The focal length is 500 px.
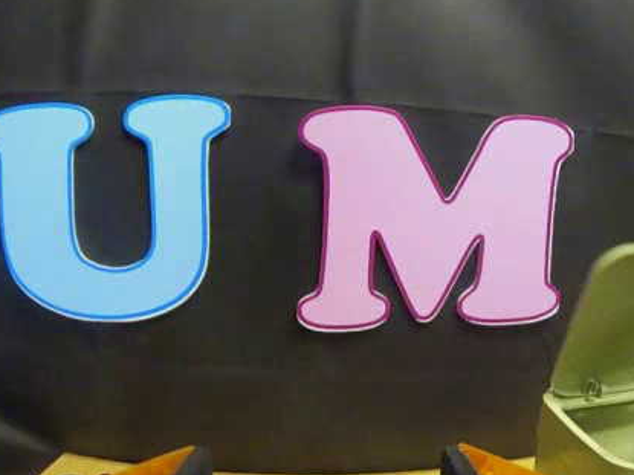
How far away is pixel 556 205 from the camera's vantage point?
59.9 cm

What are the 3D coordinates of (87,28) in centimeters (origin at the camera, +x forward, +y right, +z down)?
(53.1, -29.7, -30.7)

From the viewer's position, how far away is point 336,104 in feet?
1.866

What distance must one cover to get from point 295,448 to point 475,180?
0.483 m

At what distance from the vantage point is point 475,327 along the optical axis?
610mm

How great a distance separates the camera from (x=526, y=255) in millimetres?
593

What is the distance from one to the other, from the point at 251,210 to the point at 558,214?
402 millimetres

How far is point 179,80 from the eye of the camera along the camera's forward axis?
0.552m

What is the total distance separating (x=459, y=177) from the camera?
587 millimetres

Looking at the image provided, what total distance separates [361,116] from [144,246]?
0.316 meters

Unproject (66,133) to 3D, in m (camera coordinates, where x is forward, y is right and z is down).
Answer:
(0.539, -0.311, -0.146)

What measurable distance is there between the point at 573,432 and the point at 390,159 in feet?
1.304

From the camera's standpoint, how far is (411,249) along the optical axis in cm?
59.1

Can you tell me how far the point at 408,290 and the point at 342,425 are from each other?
23.4 centimetres

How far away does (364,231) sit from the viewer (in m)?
0.585

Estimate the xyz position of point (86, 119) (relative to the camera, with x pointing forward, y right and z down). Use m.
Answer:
(0.541, -0.285, -0.165)

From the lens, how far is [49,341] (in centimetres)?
58.2

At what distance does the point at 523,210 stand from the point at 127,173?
0.497 metres
